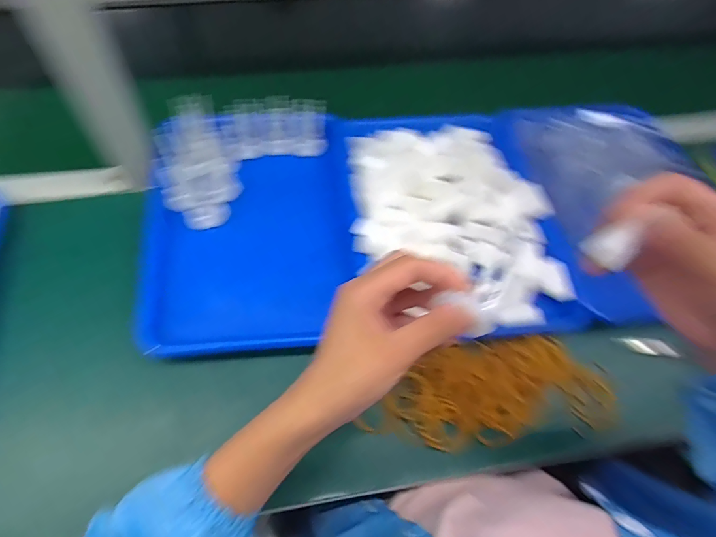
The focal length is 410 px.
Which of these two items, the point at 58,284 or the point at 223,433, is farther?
the point at 58,284

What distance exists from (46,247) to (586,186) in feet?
2.299

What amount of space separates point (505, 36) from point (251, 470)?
3.123 ft

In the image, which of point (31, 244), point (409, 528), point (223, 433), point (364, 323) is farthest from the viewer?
point (31, 244)

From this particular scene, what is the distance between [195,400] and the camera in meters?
0.415

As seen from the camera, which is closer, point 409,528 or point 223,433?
point 409,528

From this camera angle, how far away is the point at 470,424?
17.19 inches

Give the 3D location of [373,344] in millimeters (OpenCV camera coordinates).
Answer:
(8, 47, 250)

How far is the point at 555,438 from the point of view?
1.460 ft

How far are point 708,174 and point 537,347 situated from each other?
36.9 centimetres

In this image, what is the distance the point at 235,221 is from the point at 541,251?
38.3cm

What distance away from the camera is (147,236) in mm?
458

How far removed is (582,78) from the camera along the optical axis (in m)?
0.789

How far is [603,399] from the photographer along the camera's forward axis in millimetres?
484

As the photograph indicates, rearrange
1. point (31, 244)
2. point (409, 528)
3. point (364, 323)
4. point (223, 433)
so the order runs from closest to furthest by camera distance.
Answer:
1. point (364, 323)
2. point (409, 528)
3. point (223, 433)
4. point (31, 244)

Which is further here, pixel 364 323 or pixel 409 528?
pixel 409 528

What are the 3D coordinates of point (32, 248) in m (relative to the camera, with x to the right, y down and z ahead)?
(-0.382, -0.023, 0.434)

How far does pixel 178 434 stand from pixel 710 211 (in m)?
0.455

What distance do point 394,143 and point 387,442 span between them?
0.377 metres

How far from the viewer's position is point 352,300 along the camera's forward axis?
0.257 meters

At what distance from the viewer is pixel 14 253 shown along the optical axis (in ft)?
1.400

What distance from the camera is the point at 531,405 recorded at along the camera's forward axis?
453mm

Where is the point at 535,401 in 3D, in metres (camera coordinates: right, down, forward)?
(0.185, 0.142, 0.457)
